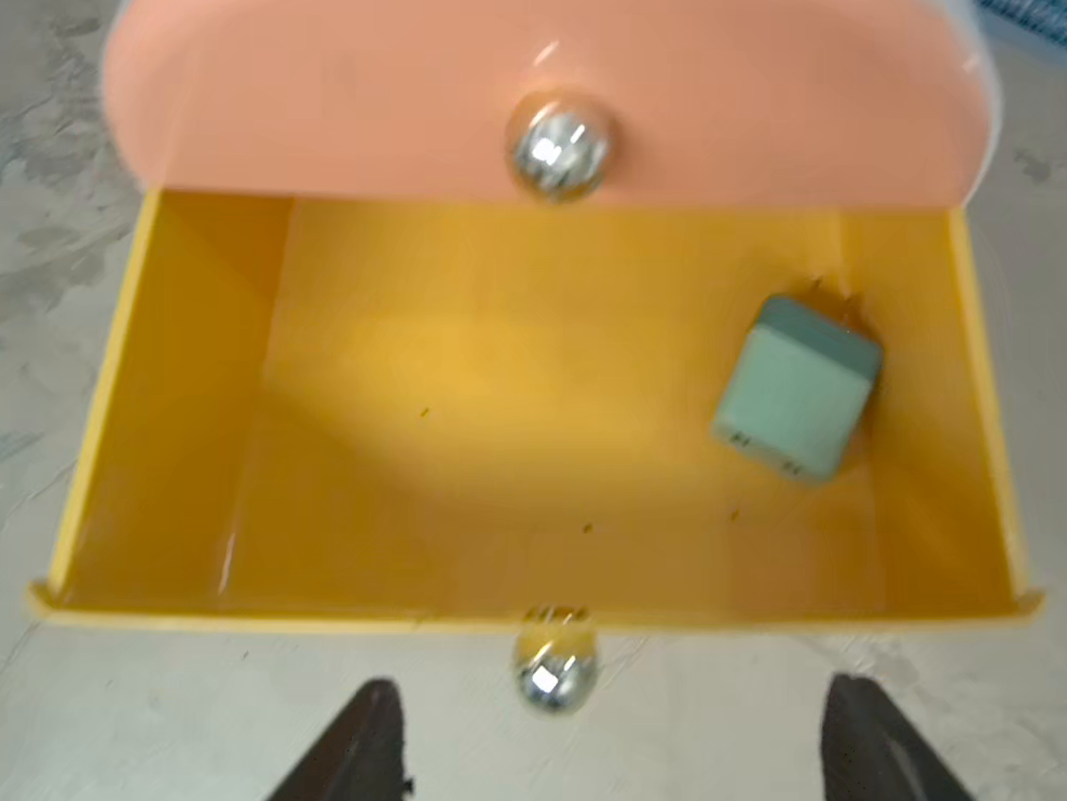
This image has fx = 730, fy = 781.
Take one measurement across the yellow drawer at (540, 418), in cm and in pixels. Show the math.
True span ≈ 22.3 cm
Edge pixels: (93, 408), (998, 429)
Span in pixels = sqrt((998 - 93)^2 + (429 - 408)^2) = 905 px
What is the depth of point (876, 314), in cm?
24.7
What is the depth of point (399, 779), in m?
0.093
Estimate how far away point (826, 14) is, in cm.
13.4
